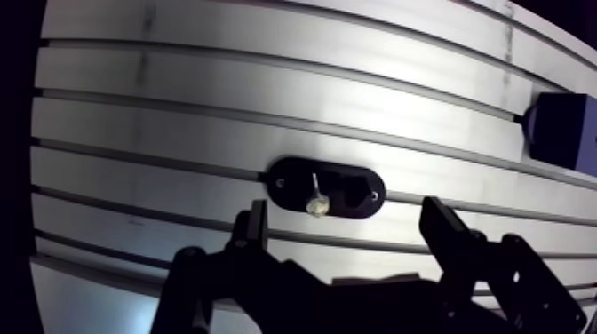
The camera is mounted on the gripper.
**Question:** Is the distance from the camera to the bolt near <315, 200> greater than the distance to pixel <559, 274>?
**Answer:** No

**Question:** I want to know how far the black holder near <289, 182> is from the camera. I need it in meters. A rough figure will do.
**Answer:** Around 0.28 meters.

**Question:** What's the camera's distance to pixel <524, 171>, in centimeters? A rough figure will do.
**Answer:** The depth is 31 centimeters.

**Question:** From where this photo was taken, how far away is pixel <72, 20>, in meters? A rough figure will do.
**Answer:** It's about 0.26 meters away.

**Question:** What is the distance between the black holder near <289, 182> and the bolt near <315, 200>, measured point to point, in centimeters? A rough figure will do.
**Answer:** Estimated: 4 centimeters.

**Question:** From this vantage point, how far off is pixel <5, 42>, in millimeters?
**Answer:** I'd say 244 millimeters.

